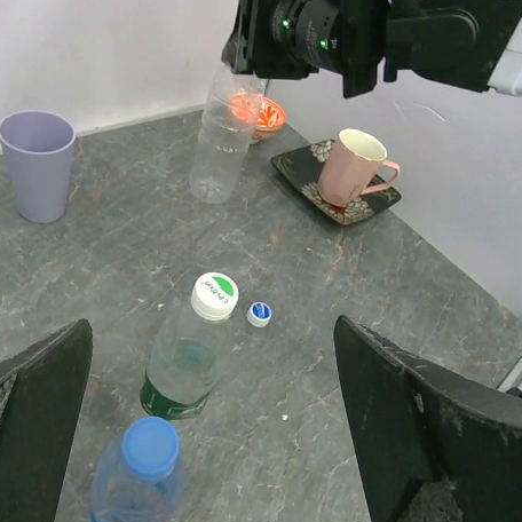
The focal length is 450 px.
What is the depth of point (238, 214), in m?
0.721
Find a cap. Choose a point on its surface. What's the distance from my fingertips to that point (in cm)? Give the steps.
Where the fingertips would meet: at (213, 330), depth: about 14.9 cm
Cap: at (151, 444), depth: about 24.5 cm
Forward = object depth - fingertip depth = 24.5 - 14.9 = 9.6 cm
Right of the fingertips: about -3.5 cm
Down from the fingertips: about 7.5 cm
Total distance = sqrt(forward^2 + right^2 + down^2) = sqrt(9.6^2 + (-3.5)^2 + 7.5^2) = 12.7 cm
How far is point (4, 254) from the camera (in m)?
0.563
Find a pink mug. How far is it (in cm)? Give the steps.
Position in the image: (357, 155)
Edges: (348, 202), (375, 138)
Span in the image = sqrt((375 - 348)^2 + (202 - 138)^2) = 69 px
Physical span: about 11.3 cm
Depth = focal length * physical span / span in the image = 450 * 11.3 / 69 = 73.7 cm
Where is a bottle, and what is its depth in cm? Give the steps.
Position in the image: (182, 370)
Edges: (158, 334), (221, 355)
Span in the image = sqrt((221 - 158)^2 + (355 - 334)^2) = 66 px
Physical span: about 5.5 cm
Depth = focal length * physical span / span in the image = 450 * 5.5 / 66 = 37.5 cm
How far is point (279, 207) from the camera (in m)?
0.758
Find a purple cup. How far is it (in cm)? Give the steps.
Position in the image: (37, 137)
Edges: (37, 111), (37, 222)
Span in the image = 222 - 111 = 111 px
Physical span: about 14.2 cm
Depth = focal length * physical span / span in the image = 450 * 14.2 / 111 = 57.6 cm
